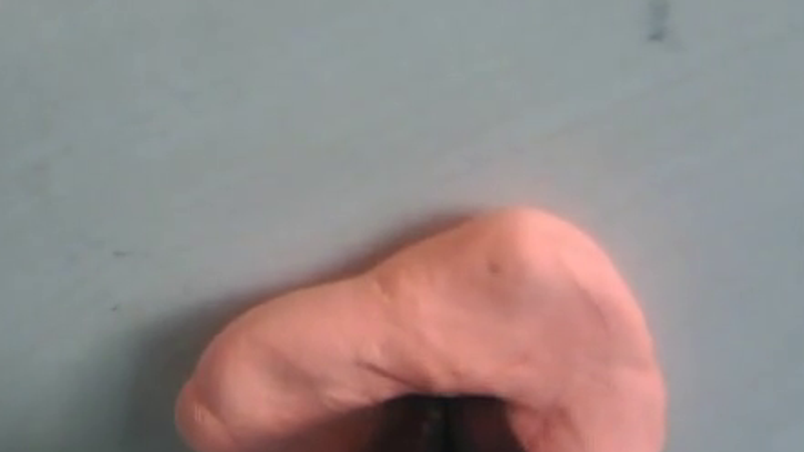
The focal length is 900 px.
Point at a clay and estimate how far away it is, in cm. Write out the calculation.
Pixel: (507, 305)
Edges: (200, 363), (659, 369)
Apparent size = sqrt((659 - 200)**2 + (369 - 363)**2) = 459 px
True size ~ 6.0 cm
Distance = focal length * true size / apparent size = 900 * 6.0 / 459 = 11.8 cm
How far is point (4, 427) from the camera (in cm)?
12.8
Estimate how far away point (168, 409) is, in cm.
12.8
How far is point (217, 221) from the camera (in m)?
0.12
